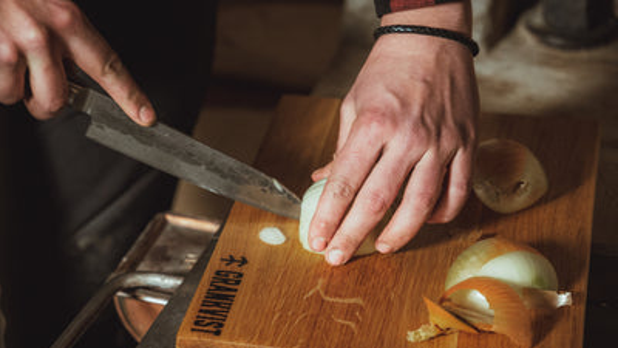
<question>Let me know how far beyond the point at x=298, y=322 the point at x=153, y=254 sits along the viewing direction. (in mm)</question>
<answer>about 171 mm</answer>
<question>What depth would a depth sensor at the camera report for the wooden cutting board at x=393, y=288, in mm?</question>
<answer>about 762 mm</answer>
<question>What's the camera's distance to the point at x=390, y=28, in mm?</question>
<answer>about 813 mm</answer>
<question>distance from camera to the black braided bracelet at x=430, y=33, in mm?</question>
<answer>about 801 mm</answer>
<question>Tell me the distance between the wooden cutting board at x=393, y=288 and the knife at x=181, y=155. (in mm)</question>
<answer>about 180 mm</answer>
